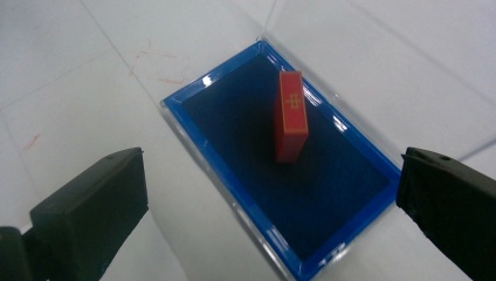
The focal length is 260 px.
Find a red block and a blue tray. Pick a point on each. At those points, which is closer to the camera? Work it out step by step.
Red block: at (290, 112), depth ≈ 11.0 cm
Blue tray: at (307, 203), depth ≈ 13.7 cm
Depths: 11.0 < 13.7
Answer: red block
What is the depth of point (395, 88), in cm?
18.0
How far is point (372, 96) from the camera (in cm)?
17.9
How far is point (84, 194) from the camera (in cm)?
6.1
